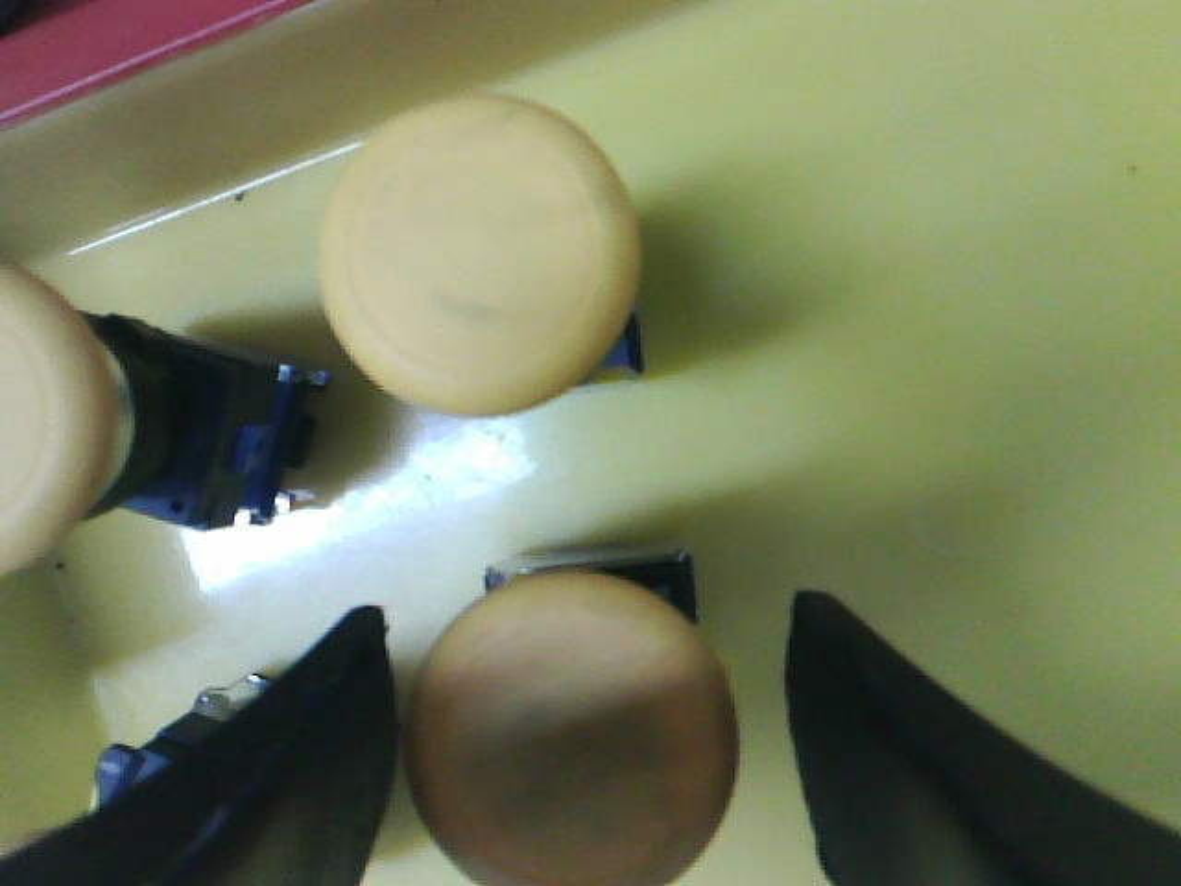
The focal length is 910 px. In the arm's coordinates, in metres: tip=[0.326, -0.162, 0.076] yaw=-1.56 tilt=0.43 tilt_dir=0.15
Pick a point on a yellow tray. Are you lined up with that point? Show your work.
Yellow tray: at (908, 410)
Going straight down, the gripper lands at: (608, 671)
Error right in the image ≈ 0.055 m
Error up in the image ≈ 0.036 m
Image right, in the arm's axes = (cos(yaw), sin(yaw)) = (cos(-1.56), sin(-1.56)) = (0.011, -1.000)
Image up, in the arm's axes = (-sin(yaw), cos(yaw)) = (1.000, 0.011)
Move = error right × image right + error up × image up = 0.055 × (0.011, -1.000) + 0.036 × (1.000, 0.011) = (0.037, -0.055) m
Goal = tip + move = (0.326, -0.162) + (0.037, -0.055) = (0.363, -0.217) m
Distance to move = √(0.037² + (-0.055)²) = 0.066 m
Lined up (within 0.02 m)? 0.066 ≥ 0.02, so no
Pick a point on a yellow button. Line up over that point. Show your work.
Yellow button: at (482, 239)
Going straight down, the gripper lands at: (608, 671)
Error right in the image ≈ -0.012 m
Error up in the image ≈ 0.053 m
Image right, in the arm's axes = (cos(yaw), sin(yaw)) = (cos(-1.56), sin(-1.56)) = (0.011, -1.000)
Image up, in the arm's axes = (-sin(yaw), cos(yaw)) = (1.000, 0.011)
Move = error right × image right + error up × image up = -0.012 × (0.011, -1.000) + 0.053 × (1.000, 0.011) = (0.053, 0.013) m
Goal = tip + move = (0.326, -0.162) + (0.053, 0.013) = (0.379, -0.149) m
Distance to move = √(0.053² + 0.013²) = 0.055 m
Lined up before moving (within 0.02 m)? 0.055 ≥ 0.02, so no
